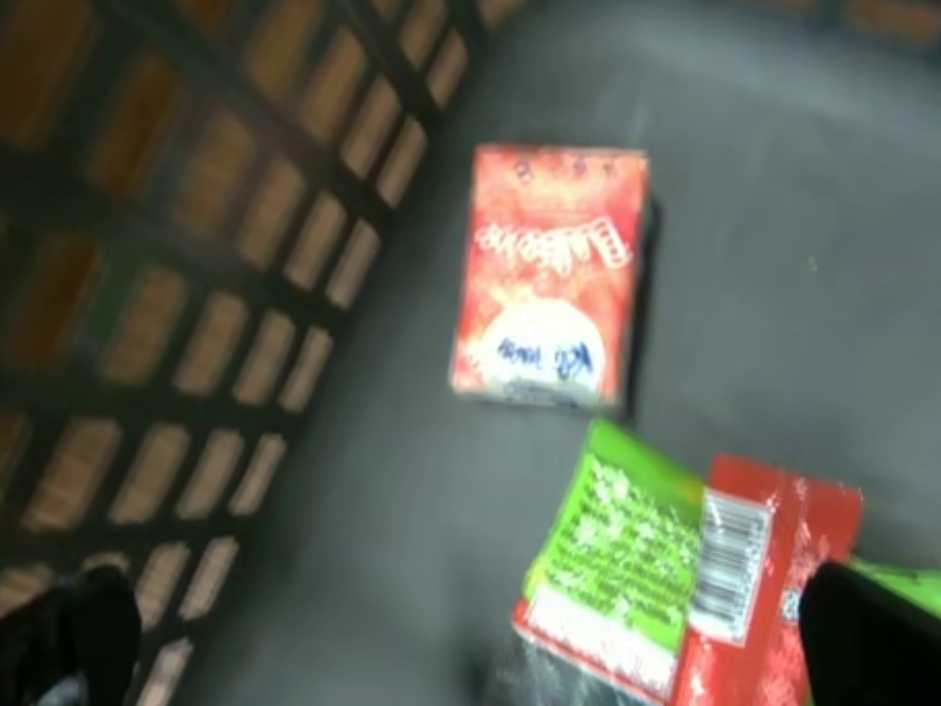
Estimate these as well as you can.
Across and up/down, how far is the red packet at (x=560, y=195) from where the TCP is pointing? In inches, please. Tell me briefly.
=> The move is 1.0in to the right and 1.2in up.
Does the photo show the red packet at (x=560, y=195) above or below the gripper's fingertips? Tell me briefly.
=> In the photo, the red packet at (x=560, y=195) is above the gripper's fingertips.
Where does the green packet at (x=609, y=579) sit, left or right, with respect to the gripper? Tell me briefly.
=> Should be right.
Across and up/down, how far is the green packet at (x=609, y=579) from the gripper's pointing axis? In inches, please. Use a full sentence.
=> It's 1.6in to the right and 2.5in down in the gripper's frame.
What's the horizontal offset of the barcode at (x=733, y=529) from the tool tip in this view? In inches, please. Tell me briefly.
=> 2.5in to the right or so.
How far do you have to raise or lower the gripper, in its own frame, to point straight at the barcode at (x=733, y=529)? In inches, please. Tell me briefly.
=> The gripper should go 1.4in down.
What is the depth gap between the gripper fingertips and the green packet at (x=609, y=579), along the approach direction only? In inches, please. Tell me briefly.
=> 2.8in in the pointing direction.
